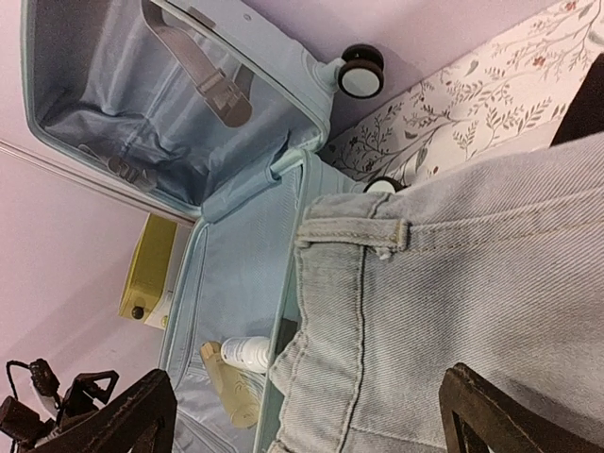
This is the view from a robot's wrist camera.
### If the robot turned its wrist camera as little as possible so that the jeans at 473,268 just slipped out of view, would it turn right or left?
Left

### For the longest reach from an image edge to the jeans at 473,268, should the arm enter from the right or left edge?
Left

